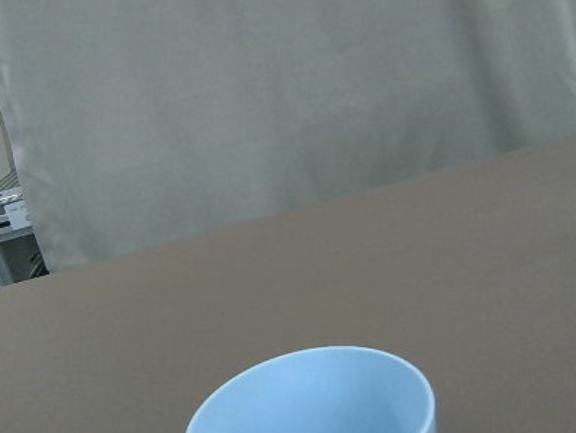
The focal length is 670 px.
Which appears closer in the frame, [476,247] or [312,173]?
[476,247]

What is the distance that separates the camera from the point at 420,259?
49.1 cm

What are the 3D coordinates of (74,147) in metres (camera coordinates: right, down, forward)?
(-0.387, -0.126, 1.205)

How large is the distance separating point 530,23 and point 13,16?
2.893ft

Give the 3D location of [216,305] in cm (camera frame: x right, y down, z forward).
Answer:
(-5.3, 6.7, 50.0)

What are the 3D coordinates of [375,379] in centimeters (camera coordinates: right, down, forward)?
(2.9, 5.6, 23.1)

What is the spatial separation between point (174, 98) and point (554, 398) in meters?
0.987

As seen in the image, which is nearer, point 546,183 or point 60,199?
point 546,183

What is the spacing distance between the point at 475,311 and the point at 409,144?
887mm

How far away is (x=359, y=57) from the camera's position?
1.215 metres

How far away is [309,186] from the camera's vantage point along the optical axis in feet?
4.161

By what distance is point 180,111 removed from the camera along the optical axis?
1.206 meters

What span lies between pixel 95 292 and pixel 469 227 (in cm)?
32.0

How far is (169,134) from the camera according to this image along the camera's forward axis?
47.83 inches

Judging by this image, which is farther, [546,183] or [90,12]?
[90,12]

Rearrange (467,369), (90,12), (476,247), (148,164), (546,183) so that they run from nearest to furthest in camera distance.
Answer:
(467,369)
(476,247)
(546,183)
(90,12)
(148,164)

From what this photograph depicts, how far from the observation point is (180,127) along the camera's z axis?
1.214m

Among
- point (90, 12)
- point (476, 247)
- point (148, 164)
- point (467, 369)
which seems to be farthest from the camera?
point (148, 164)

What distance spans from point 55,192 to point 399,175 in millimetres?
640

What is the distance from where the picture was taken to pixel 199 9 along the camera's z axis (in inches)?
45.98

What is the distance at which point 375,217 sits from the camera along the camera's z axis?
1.941 feet

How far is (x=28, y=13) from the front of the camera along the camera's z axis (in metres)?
1.136

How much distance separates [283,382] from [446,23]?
1.074 meters
